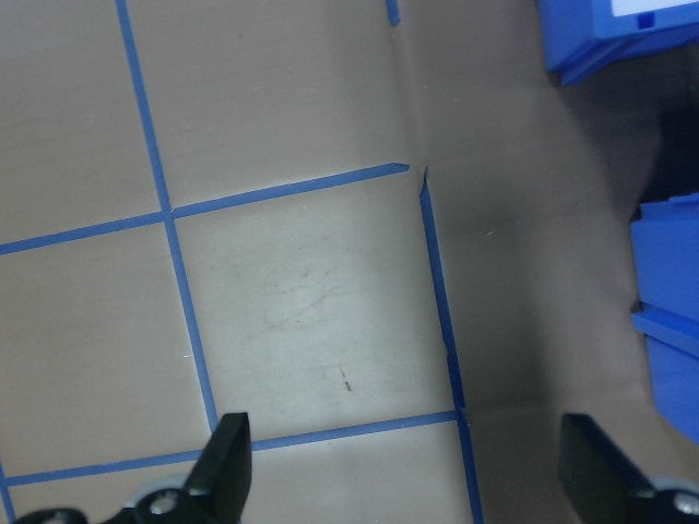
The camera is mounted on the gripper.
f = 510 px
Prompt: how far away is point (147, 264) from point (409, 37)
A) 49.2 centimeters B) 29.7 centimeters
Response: B

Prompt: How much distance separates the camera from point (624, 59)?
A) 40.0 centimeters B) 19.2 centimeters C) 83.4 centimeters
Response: A

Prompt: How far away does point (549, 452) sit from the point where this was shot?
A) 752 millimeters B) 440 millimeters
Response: B

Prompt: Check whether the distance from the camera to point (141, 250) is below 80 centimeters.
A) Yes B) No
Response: A

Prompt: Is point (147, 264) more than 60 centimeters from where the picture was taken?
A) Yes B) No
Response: B

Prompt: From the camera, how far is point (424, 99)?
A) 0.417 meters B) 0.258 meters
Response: A

